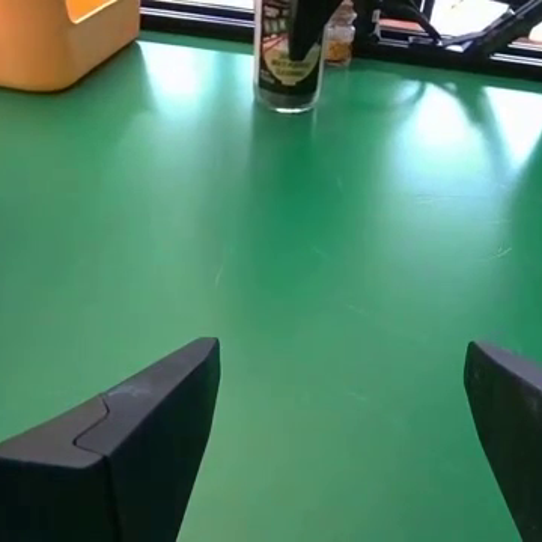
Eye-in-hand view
Prompt: Could you estimate how far the orange bin seen at (x=18, y=44) is from the fingertips of the gripper? Tell me briefly.
Response: roughly 39 cm

